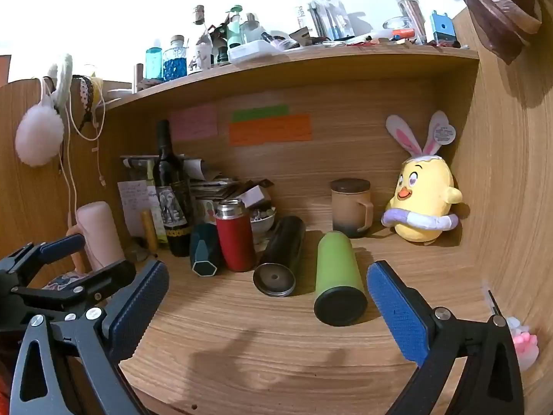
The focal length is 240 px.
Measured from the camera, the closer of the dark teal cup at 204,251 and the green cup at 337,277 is the green cup.
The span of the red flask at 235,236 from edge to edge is 60mm.
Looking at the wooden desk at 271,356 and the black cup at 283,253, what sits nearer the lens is the wooden desk.
